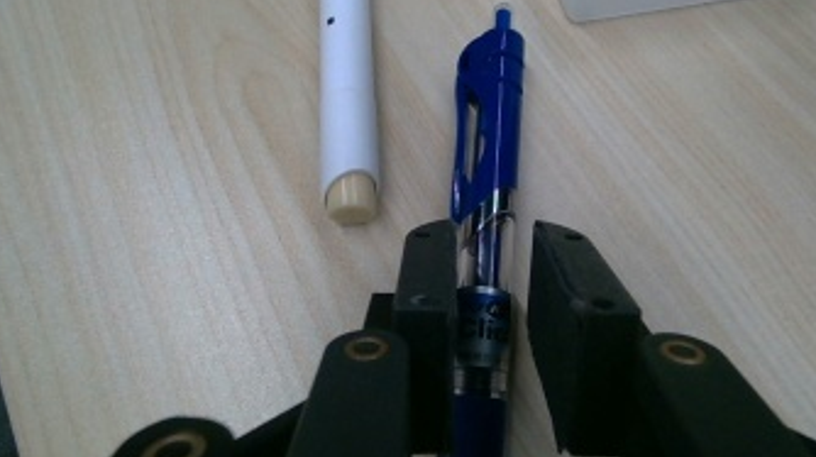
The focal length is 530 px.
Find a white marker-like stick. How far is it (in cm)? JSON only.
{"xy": [345, 67], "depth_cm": 12.2}
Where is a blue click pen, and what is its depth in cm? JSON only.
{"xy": [484, 116], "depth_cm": 10.2}
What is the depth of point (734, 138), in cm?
13.2
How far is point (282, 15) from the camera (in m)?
0.141
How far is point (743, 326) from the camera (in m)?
0.114
